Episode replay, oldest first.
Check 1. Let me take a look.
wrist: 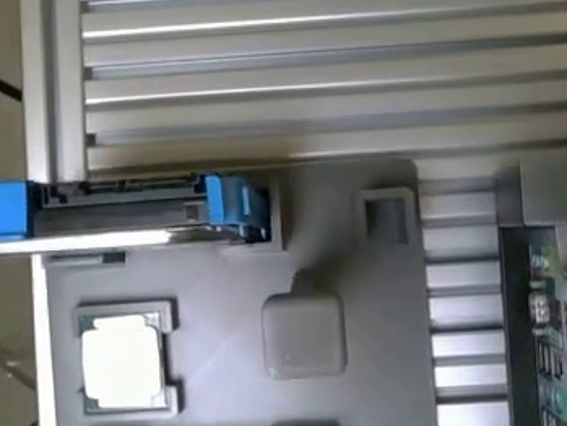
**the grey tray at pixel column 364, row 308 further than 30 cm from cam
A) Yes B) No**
A) Yes

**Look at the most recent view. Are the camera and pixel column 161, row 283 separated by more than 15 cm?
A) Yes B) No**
A) Yes

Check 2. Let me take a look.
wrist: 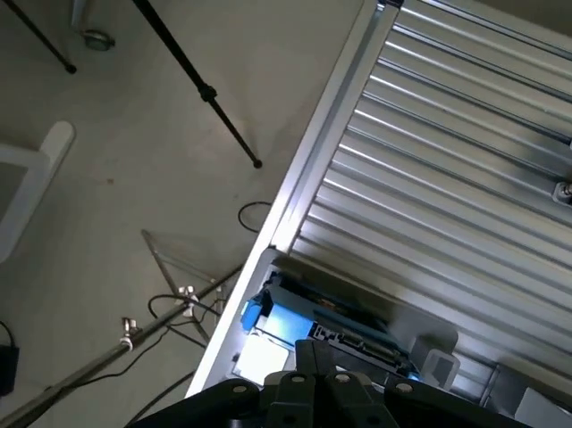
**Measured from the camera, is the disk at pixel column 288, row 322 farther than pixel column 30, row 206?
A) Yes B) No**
B) No

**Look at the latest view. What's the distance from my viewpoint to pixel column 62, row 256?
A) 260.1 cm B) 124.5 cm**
B) 124.5 cm

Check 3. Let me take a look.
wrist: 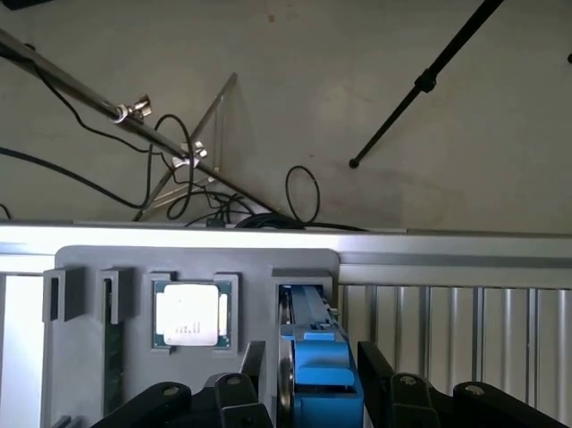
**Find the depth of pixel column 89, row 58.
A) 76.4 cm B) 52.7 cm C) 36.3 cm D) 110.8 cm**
D) 110.8 cm

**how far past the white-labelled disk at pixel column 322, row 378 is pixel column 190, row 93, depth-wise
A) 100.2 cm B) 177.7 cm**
A) 100.2 cm

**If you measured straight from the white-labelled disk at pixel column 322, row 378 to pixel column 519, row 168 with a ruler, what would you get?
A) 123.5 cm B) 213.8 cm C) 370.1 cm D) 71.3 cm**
A) 123.5 cm

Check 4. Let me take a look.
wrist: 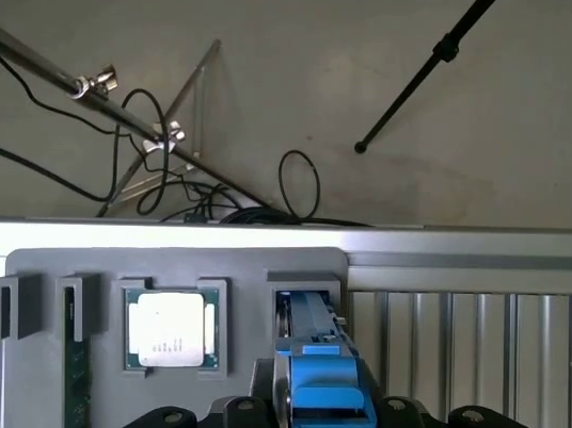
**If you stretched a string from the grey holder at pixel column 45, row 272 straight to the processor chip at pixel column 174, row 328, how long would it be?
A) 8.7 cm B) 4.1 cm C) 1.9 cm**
A) 8.7 cm

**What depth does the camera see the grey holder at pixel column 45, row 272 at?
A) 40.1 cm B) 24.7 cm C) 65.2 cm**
B) 24.7 cm

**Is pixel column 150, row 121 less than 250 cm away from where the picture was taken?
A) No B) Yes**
B) Yes

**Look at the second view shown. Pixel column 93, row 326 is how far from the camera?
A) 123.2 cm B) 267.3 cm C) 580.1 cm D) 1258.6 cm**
A) 123.2 cm

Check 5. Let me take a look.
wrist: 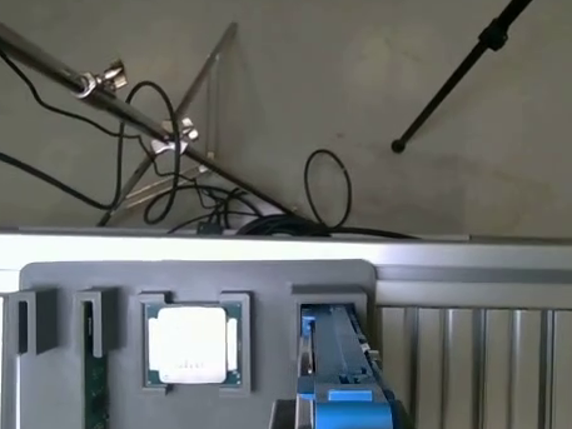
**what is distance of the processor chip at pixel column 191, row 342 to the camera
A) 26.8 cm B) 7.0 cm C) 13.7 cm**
A) 26.8 cm

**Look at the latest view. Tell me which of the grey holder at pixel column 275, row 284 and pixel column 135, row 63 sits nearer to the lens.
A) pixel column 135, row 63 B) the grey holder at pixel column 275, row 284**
B) the grey holder at pixel column 275, row 284

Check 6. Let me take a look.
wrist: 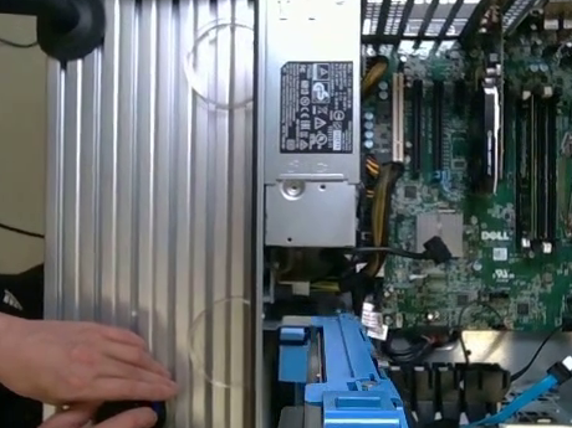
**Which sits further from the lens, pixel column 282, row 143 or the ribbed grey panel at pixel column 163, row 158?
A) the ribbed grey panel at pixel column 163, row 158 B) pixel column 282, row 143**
A) the ribbed grey panel at pixel column 163, row 158

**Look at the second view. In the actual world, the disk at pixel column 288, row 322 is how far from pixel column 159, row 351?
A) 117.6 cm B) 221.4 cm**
A) 117.6 cm

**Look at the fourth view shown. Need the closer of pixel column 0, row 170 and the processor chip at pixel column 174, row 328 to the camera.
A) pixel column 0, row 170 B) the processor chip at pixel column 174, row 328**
B) the processor chip at pixel column 174, row 328

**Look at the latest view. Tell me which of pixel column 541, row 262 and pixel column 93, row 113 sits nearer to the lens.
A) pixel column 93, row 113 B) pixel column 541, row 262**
B) pixel column 541, row 262

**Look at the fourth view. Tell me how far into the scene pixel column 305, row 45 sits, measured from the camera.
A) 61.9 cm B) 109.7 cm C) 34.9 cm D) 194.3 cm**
B) 109.7 cm

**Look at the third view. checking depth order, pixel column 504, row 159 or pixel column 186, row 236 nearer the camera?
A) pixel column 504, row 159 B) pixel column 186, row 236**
B) pixel column 186, row 236

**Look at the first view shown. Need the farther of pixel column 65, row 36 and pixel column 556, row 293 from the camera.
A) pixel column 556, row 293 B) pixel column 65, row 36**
B) pixel column 65, row 36

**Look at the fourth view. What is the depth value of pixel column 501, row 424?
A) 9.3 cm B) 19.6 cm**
A) 9.3 cm

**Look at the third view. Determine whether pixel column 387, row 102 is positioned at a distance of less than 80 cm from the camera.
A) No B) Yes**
A) No

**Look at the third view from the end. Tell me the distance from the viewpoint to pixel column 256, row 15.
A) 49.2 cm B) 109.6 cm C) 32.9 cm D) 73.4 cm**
B) 109.6 cm

